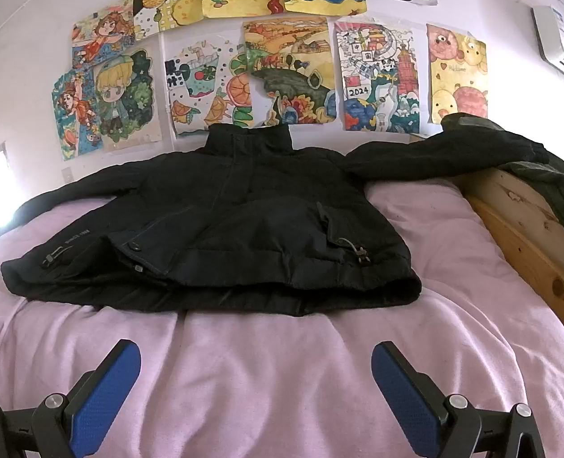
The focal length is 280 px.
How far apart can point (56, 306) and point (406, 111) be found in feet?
3.166

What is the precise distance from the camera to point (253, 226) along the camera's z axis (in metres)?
0.276

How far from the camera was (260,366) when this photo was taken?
161 mm

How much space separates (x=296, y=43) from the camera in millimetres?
689

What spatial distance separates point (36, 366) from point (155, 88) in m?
0.865

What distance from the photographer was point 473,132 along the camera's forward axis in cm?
43.4

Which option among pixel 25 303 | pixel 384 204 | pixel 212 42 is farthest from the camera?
pixel 212 42

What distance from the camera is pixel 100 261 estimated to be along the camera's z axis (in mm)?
216

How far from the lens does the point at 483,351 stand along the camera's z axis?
0.154 meters

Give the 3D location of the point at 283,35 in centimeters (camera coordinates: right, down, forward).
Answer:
(1.8, -58.9, 67.9)

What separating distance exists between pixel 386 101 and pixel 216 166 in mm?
561

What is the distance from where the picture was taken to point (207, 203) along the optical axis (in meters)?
0.489

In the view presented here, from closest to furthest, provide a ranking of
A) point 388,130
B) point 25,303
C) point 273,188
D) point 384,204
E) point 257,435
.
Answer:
point 257,435 < point 25,303 < point 384,204 < point 273,188 < point 388,130

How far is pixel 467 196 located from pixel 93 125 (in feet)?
3.720

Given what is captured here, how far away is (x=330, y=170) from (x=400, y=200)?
186 millimetres

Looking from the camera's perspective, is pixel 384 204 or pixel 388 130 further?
pixel 388 130

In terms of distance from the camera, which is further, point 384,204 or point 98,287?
point 384,204

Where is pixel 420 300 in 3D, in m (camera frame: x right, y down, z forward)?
(0.120, 0.058, 0.207)

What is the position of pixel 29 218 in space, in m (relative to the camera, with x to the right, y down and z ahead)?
(-0.528, -0.042, 0.395)

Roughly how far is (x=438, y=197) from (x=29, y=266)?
0.601 m

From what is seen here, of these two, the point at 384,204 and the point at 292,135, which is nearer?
the point at 384,204

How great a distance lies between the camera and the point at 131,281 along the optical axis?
221 mm

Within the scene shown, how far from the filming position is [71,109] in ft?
2.431
